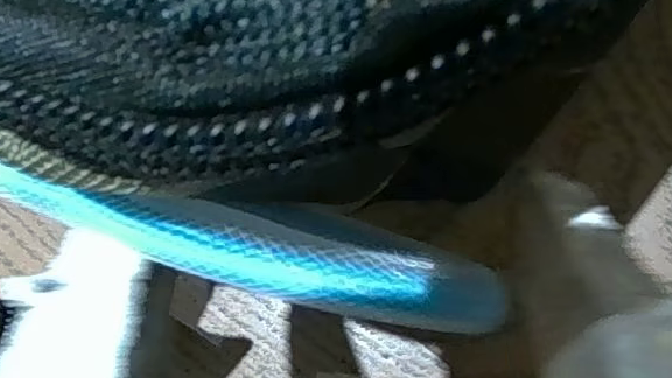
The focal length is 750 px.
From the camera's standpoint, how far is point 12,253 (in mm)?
222

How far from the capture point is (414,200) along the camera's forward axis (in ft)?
0.67

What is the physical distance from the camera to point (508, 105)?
0.675 ft

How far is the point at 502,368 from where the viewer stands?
0.644ft

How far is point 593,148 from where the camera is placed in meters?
0.20

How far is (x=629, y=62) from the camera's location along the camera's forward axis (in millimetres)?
202

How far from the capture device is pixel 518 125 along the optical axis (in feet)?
0.67
